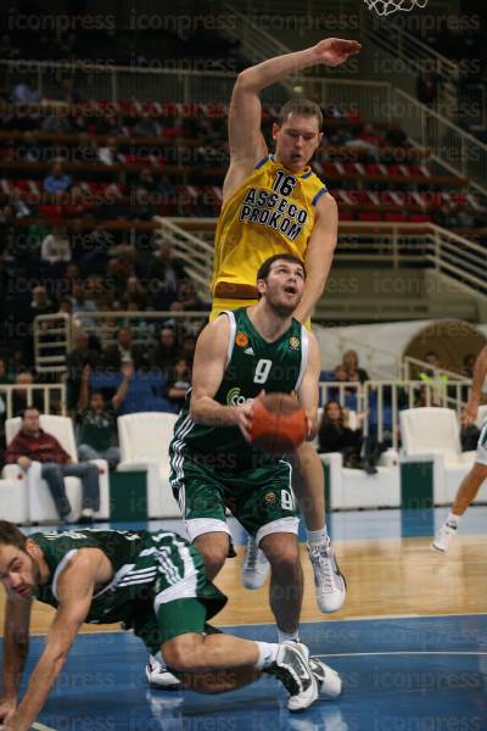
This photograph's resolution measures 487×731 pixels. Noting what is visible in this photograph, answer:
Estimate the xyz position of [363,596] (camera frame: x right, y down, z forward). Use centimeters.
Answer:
(84, 161, 891)

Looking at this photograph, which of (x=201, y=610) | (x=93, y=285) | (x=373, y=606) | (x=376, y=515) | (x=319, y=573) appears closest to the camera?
(x=201, y=610)

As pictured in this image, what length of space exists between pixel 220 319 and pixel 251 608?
3196 millimetres

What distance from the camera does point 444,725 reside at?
5121 mm

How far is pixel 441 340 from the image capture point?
760 inches

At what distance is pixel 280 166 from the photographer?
6621 mm

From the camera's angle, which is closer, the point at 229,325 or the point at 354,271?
the point at 229,325

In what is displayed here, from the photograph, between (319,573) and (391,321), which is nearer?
(319,573)

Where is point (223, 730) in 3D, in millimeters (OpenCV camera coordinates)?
(-82, 1484, 5203)

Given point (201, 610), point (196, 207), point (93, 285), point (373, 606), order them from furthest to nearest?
point (196, 207) → point (93, 285) → point (373, 606) → point (201, 610)

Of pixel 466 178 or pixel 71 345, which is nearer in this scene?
pixel 71 345

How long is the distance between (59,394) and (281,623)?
1012 centimetres

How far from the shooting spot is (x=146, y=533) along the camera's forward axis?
18.3 feet

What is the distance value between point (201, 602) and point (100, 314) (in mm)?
12241

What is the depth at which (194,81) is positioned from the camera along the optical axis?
2583 centimetres

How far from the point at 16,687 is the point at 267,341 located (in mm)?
1926

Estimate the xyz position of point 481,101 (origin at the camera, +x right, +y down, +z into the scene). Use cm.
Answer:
(516, -571, 2770)

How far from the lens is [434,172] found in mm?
26234

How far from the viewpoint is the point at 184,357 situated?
16531mm

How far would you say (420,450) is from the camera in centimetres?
1638

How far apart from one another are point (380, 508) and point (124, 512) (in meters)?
3.43

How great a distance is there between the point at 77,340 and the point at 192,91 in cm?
1091

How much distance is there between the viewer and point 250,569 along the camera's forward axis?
6.88 meters
